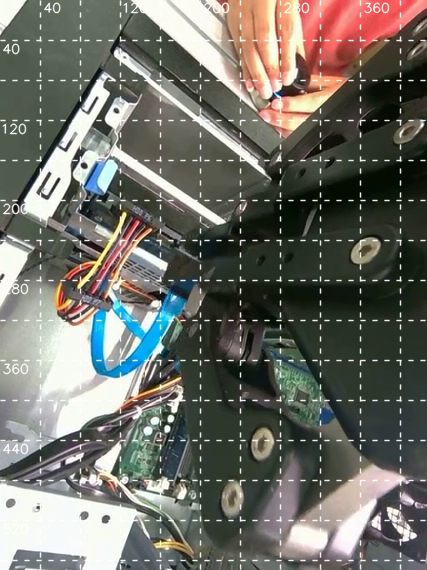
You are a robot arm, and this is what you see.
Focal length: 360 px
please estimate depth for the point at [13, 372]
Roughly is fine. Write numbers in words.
Twenty-eight centimetres.
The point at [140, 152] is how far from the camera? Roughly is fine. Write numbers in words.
Twenty-eight centimetres.
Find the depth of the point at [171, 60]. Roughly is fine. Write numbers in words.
Eighteen centimetres.
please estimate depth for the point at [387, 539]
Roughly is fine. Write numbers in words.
Thirty-two centimetres.
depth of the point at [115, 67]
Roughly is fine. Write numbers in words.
Seventeen centimetres.
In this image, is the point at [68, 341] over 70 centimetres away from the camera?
Nope.
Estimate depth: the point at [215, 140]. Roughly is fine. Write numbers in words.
Twenty-one centimetres.
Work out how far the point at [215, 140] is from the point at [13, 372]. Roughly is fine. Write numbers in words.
Twenty-four centimetres.
